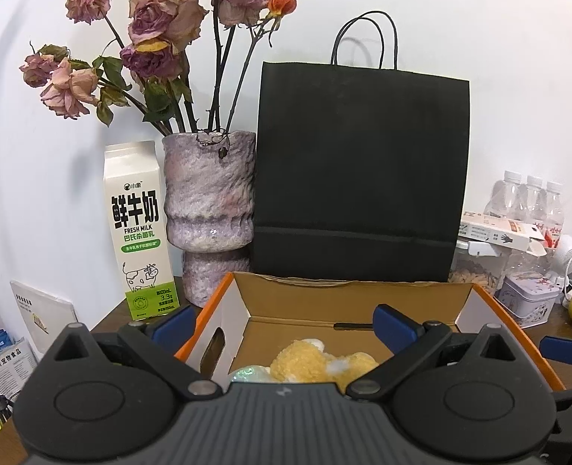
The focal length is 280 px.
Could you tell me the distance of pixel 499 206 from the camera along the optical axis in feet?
1.22

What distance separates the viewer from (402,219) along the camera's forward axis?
310 millimetres

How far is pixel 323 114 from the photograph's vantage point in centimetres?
29.4

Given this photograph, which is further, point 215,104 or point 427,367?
point 215,104

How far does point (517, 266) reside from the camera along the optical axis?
0.37m

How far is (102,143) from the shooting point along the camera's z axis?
17.60 inches

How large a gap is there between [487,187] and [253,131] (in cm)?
41.4

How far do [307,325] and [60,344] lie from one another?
0.32 m

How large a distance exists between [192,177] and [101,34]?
0.45 meters

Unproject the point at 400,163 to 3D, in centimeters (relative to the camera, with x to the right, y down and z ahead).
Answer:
(13.0, -8.0, 29.3)

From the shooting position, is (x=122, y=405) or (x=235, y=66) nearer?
(x=122, y=405)

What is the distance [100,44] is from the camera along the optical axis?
1.247 feet

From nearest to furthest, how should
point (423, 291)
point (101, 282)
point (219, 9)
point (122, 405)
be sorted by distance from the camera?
point (122, 405) → point (219, 9) → point (423, 291) → point (101, 282)

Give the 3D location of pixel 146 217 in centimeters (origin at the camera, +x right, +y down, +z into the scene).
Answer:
(-17.3, -1.9, 31.3)

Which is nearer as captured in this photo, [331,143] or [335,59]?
[331,143]

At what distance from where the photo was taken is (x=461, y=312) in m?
0.33

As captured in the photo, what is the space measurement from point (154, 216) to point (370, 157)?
268 millimetres

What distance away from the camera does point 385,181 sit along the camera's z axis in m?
0.30

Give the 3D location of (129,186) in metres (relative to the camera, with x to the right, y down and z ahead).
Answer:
(-0.188, -0.056, 0.293)

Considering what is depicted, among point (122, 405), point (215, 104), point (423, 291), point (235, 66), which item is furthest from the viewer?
point (235, 66)

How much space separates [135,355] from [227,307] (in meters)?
0.23

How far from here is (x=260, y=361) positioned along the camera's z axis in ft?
0.94

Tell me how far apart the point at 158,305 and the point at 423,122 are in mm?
412
